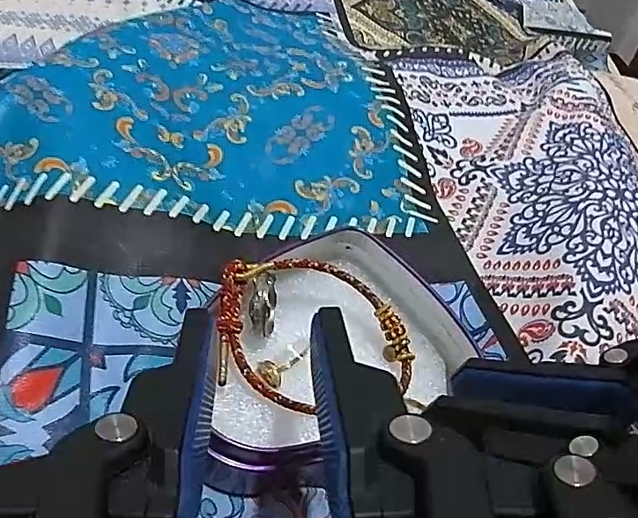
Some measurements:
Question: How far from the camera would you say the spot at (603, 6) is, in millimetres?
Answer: 1820 mm

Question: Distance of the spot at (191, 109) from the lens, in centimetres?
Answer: 26.2 cm

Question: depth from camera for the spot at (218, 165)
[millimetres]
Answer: 248 mm

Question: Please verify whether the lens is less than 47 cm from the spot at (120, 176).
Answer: Yes

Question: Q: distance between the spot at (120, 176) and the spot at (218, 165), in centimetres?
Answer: 5.2 cm

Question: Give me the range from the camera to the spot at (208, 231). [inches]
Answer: 8.6 in

